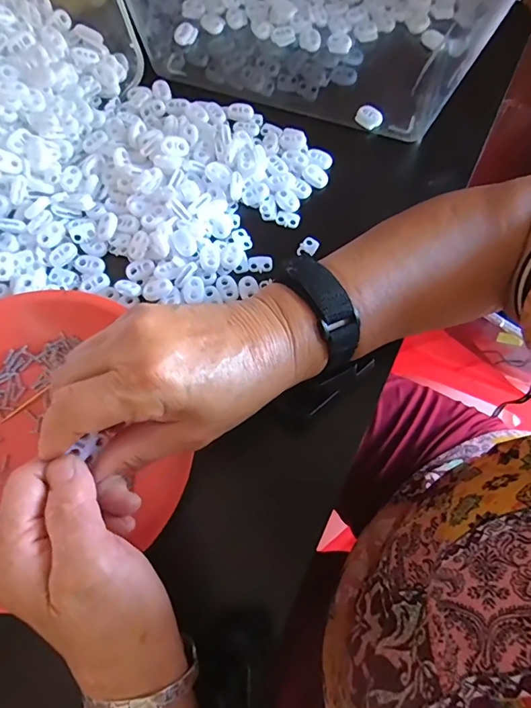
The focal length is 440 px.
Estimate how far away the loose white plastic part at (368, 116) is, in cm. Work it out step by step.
Edge pixels: (357, 110), (380, 125)
True span ≈ 2.4 cm
Span in the image = √((380 − 357)² + (125 − 110)²) = 27 px
Depth = focal length × true span ÷ span in the image = 440 × 2.4 ÷ 27 = 39.1 cm
